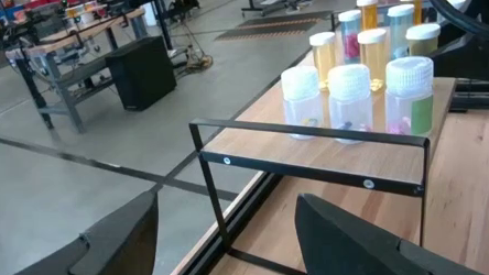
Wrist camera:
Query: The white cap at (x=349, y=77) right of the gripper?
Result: Yes
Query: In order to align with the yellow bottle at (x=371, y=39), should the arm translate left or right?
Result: Right, that's it.
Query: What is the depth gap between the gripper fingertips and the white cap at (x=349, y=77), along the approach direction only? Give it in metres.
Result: The white cap at (x=349, y=77) is 0.188 metres ahead.
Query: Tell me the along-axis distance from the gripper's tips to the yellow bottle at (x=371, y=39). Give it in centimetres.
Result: Approx. 26.9 centimetres.
